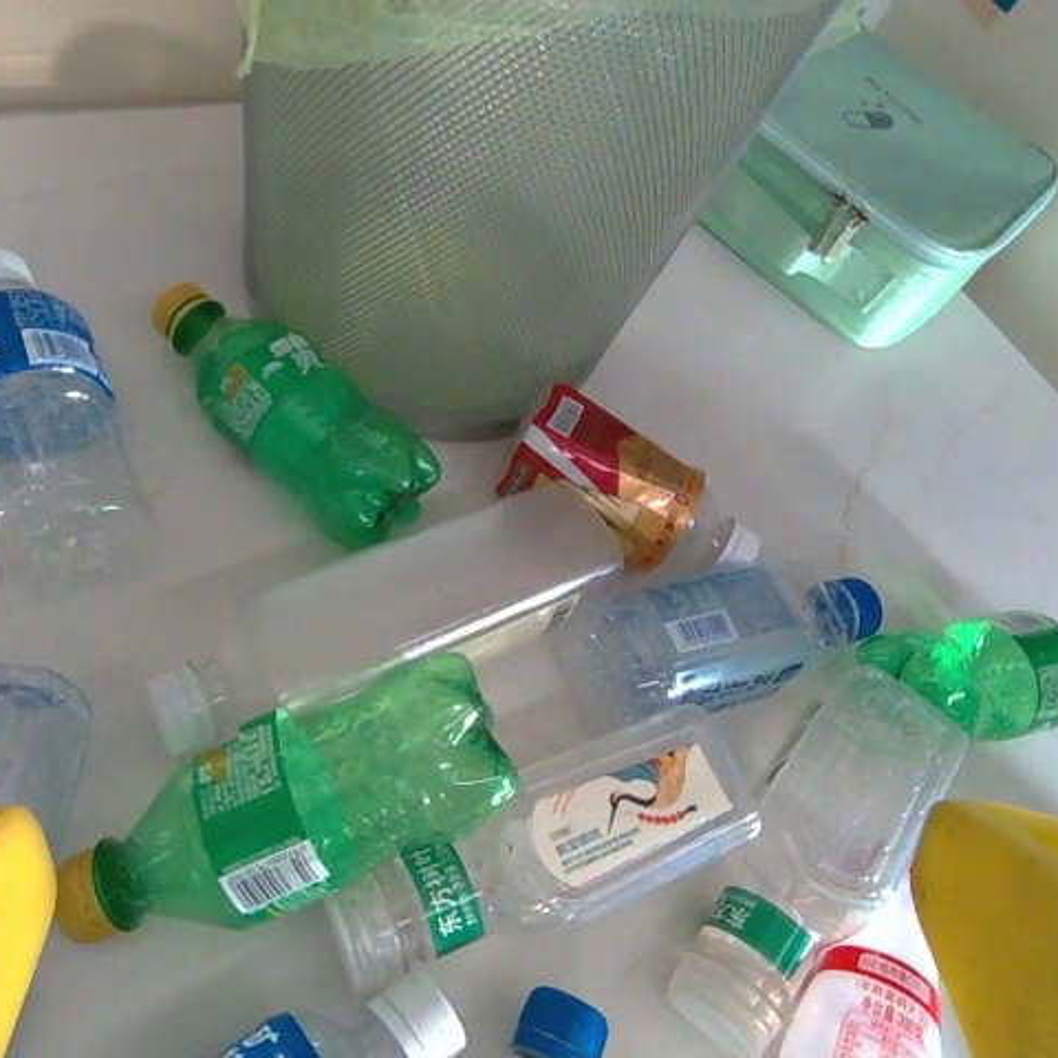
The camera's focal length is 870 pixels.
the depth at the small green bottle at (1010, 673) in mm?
around 404 mm
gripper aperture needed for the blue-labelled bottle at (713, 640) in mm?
around 59 mm
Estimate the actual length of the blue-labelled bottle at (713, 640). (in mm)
around 161 mm
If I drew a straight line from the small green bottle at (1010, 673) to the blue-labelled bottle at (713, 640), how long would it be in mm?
around 155 mm
